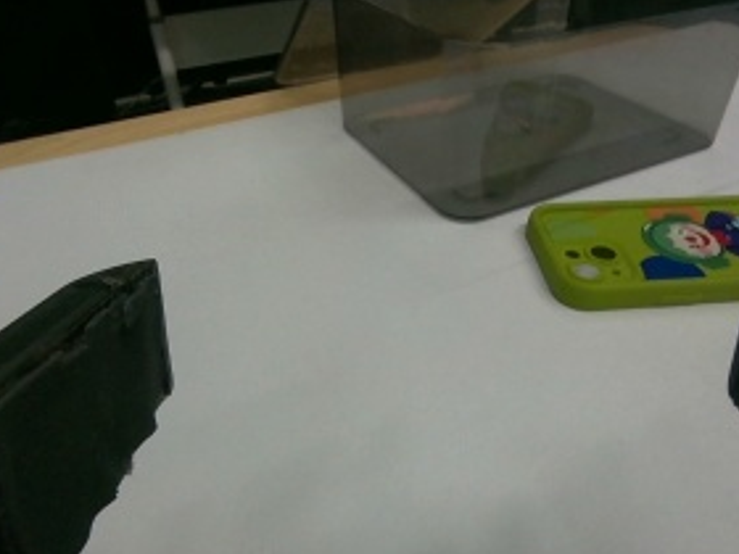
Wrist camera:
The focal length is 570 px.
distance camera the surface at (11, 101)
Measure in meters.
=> 1.674 m
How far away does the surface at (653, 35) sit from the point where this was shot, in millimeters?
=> 298 mm
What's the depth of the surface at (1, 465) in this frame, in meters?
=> 0.058 m
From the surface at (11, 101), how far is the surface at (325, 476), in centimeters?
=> 187.7 cm
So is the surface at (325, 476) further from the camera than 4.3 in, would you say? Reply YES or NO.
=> YES
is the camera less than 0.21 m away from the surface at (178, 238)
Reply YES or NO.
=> NO
